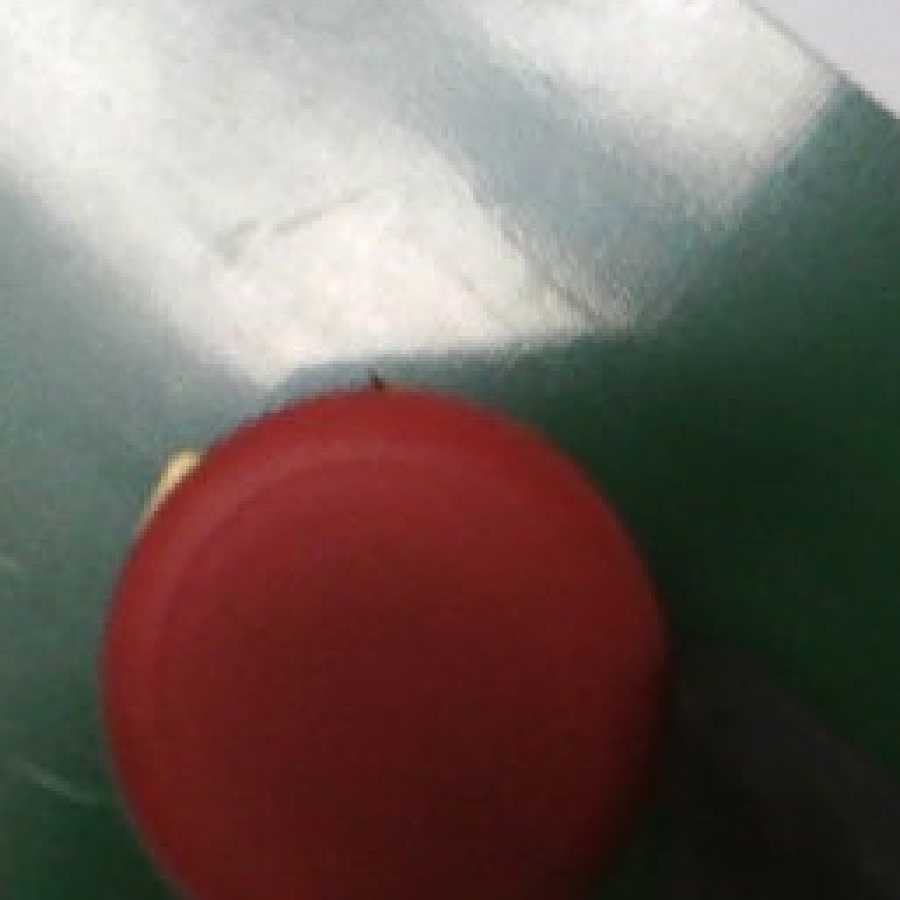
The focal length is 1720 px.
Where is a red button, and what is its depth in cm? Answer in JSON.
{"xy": [383, 677], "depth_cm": 12.5}
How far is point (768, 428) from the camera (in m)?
0.184
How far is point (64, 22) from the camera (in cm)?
19.5
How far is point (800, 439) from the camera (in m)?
0.184
